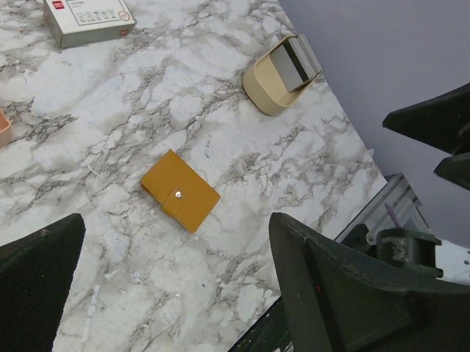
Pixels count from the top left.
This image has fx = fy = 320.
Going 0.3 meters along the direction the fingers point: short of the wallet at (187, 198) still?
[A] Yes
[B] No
B
